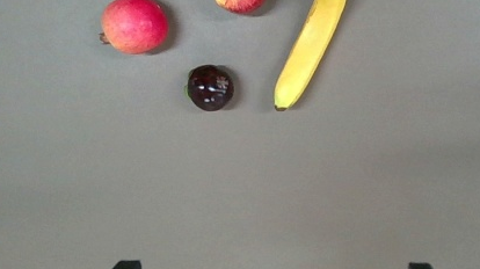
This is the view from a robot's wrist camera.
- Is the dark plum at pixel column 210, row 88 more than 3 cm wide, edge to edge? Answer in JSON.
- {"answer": true}
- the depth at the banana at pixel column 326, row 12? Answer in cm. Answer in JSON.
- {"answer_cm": 55.5}
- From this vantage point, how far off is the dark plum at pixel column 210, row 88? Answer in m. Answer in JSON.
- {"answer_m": 0.574}
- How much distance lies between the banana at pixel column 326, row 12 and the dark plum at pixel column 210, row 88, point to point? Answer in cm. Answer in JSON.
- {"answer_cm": 17.5}
